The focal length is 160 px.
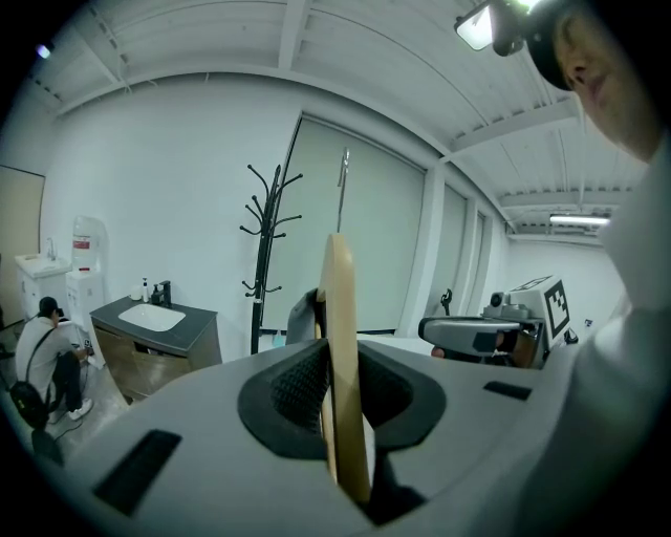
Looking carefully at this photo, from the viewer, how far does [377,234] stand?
1527 millimetres

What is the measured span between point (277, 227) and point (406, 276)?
145.2cm

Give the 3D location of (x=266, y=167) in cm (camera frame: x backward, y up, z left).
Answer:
(-98.4, 72.5, 50.7)

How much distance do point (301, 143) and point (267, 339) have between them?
5.961 feet

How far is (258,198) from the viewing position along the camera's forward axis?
100.1 centimetres

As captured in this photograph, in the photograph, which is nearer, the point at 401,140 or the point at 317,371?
the point at 317,371

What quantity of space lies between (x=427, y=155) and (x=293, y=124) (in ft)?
4.740

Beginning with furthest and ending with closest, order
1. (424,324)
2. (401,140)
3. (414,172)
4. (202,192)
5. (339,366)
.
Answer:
(414,172) > (401,140) > (202,192) > (424,324) > (339,366)

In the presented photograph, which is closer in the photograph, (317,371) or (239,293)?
(317,371)

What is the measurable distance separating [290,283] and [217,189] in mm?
919

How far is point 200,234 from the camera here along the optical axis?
0.894m

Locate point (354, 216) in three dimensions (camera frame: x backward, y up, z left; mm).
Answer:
(-1418, 466, -167)

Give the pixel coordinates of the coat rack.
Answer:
[268,245]

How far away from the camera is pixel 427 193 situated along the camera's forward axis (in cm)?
164.7

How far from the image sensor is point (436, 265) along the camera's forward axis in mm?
1897

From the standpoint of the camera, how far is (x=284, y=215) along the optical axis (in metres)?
1.219

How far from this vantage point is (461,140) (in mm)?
1197

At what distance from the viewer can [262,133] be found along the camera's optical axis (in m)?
0.924
